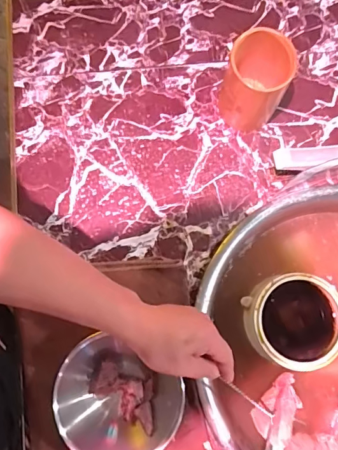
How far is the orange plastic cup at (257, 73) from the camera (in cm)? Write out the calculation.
Edges: (276, 30), (235, 130)
Physical span ≈ 15.0 cm
Span in pixels = √((276 − 235)² + (130 − 30)²) = 108 px
Focal length ≈ 410 px
Distance from the camera = focal length × physical span ÷ span in pixels = 410 × 15.0 ÷ 108 = 56.9 cm
